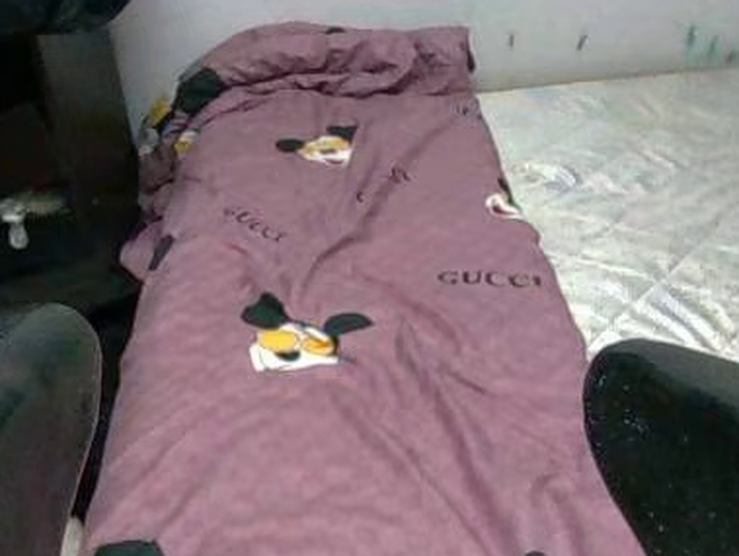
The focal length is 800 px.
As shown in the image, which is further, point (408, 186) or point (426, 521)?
point (408, 186)

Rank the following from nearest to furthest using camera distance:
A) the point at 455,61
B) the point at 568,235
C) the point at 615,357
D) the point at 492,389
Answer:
the point at 615,357, the point at 492,389, the point at 568,235, the point at 455,61

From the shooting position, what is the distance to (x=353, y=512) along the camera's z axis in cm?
54.9

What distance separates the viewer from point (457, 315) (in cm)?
76.2

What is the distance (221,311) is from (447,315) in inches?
8.87

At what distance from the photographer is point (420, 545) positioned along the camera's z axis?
0.520 meters

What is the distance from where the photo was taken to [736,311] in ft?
2.533

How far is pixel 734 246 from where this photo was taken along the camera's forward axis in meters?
0.880

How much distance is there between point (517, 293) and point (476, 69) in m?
0.713

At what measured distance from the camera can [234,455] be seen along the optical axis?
1.983 feet

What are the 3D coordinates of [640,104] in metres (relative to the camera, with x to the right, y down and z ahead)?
(0.421, -0.270, 1.290)

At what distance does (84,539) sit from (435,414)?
0.289 metres

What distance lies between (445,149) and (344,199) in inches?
7.54

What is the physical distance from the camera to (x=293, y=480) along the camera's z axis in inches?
22.77

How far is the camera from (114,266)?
112.8cm

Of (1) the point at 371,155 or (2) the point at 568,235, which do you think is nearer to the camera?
(2) the point at 568,235

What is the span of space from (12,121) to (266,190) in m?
0.334

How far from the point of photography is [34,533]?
7.5 centimetres

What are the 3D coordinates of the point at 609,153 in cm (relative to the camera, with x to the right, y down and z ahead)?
(32.6, -17.0, 112.3)

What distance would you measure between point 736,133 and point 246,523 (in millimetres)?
935

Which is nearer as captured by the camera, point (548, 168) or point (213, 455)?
point (213, 455)

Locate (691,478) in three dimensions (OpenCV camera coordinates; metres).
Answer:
(0.032, 0.020, 0.081)

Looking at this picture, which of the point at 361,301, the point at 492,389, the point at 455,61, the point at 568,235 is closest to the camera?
the point at 492,389
